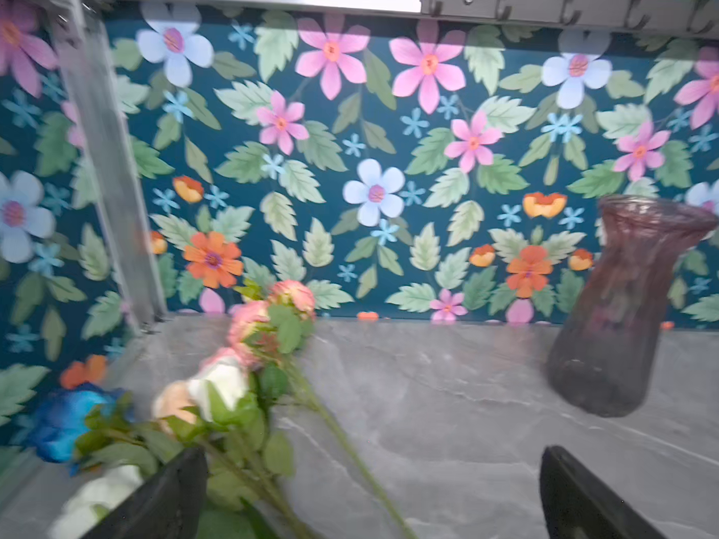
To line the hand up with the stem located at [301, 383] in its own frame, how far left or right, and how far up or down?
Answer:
Left: 92 mm and down: 210 mm
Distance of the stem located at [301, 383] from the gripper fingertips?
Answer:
Approx. 336 mm
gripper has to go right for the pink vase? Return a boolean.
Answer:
True
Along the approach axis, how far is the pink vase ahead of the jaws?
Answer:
Approx. 232 mm
